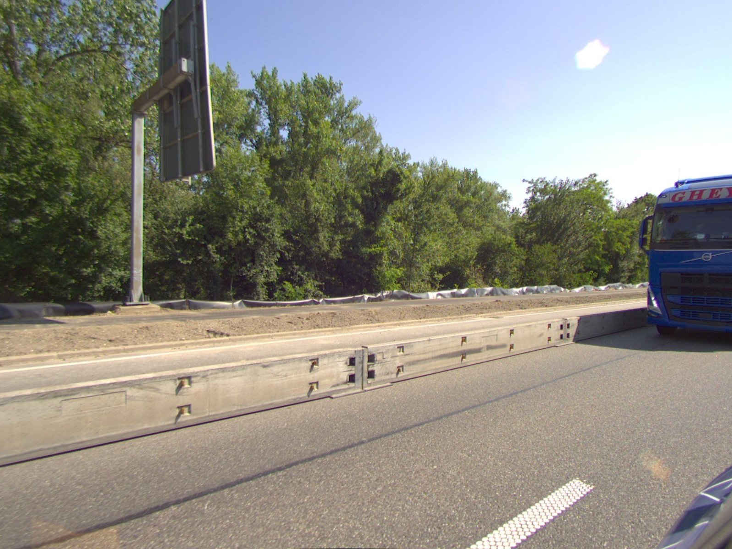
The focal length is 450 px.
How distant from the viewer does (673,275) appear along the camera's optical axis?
1081 centimetres

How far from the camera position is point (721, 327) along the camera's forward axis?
33.4ft

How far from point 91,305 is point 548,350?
11934 millimetres

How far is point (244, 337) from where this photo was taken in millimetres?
9599

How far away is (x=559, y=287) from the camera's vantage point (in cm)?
3225

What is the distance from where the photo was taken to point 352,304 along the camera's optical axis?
16.4 meters

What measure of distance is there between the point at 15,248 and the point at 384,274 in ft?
44.5

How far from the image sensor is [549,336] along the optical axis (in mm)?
9237

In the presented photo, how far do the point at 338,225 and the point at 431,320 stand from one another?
942cm

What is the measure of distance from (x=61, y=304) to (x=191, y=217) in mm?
4617

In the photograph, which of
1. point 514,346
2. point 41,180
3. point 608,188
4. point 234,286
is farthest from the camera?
point 608,188

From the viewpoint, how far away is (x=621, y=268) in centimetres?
4549

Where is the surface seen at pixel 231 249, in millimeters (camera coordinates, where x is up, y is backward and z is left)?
(869, -16123, 4842)

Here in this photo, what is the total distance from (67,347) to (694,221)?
13701 millimetres

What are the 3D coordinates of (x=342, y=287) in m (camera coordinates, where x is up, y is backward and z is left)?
(-0.58, -21.84, 1.13)

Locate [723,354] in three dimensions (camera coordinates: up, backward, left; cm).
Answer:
(-144, -875, -666)

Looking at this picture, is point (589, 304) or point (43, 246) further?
point (589, 304)

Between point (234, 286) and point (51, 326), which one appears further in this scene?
point (234, 286)

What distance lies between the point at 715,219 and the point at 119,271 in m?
17.1

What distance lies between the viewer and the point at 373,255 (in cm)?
2080

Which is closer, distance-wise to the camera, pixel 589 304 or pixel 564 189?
pixel 589 304

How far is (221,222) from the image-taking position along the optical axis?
15.2 m

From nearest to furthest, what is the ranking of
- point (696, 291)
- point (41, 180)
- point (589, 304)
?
1. point (696, 291)
2. point (41, 180)
3. point (589, 304)
